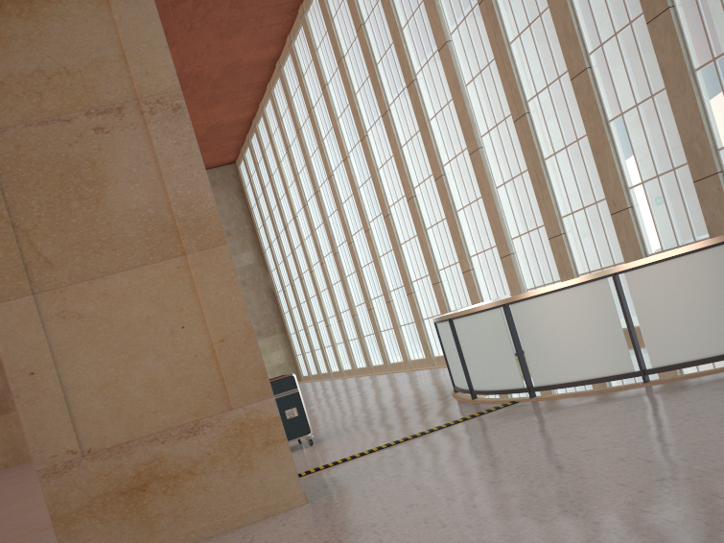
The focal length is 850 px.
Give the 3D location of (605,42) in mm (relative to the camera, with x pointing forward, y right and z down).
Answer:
(20185, 5636, -5266)

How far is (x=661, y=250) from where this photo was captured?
2011cm

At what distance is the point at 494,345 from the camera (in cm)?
1497

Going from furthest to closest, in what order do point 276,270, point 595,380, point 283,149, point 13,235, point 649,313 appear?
point 276,270 → point 283,149 → point 595,380 → point 649,313 → point 13,235

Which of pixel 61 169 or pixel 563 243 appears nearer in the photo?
pixel 61 169

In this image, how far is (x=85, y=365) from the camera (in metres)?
10.4

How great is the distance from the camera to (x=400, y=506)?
899 cm

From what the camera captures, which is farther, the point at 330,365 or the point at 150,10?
the point at 330,365

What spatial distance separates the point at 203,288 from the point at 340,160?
31123 millimetres

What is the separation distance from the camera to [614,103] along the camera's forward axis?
20.5 metres

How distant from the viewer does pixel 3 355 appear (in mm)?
10145

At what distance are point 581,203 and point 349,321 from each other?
2632 centimetres

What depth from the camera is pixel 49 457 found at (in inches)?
398

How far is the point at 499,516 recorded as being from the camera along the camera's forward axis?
290 inches

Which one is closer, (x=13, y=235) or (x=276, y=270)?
(x=13, y=235)

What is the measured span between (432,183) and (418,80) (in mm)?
3727

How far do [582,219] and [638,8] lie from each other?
587 cm

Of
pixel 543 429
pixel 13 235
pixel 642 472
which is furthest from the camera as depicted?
pixel 543 429

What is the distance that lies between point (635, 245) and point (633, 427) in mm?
12041

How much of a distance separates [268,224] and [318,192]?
1585 cm

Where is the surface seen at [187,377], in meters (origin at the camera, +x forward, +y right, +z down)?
(10.69, -2.22, 1.34)

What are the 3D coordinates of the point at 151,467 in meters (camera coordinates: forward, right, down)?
(10.38, -2.62, 2.43)

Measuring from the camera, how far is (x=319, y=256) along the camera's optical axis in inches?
1957
